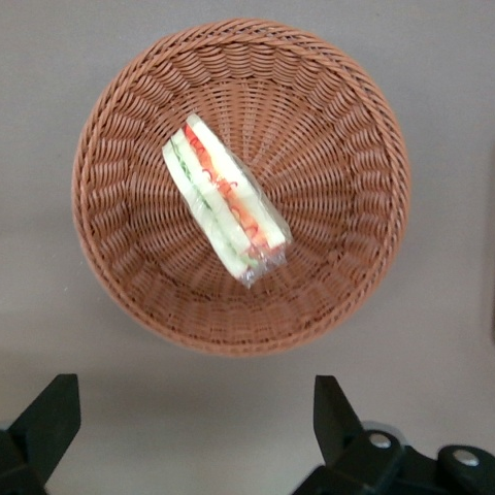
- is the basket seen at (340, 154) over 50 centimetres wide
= no
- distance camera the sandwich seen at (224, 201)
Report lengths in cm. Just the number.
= 30.1
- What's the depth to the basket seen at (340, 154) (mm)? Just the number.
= 372
